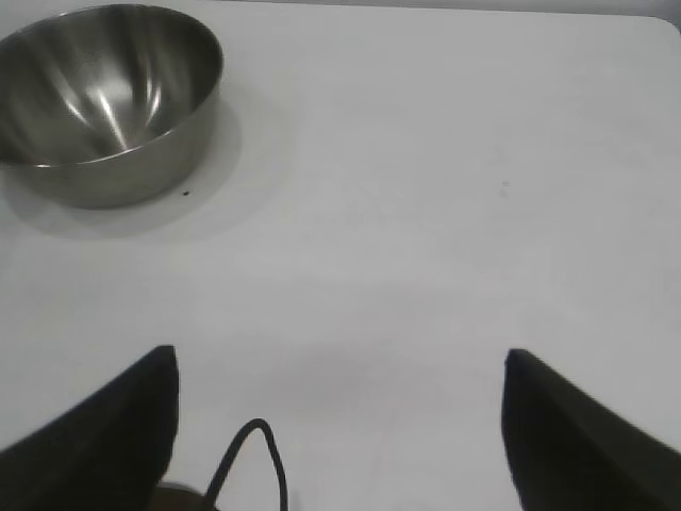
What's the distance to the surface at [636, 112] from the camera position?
50 cm
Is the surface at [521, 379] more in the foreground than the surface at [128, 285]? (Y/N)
Y
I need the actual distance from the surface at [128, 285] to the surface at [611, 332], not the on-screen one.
32 cm
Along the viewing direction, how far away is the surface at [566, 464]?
10 cm
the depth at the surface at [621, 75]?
53 cm
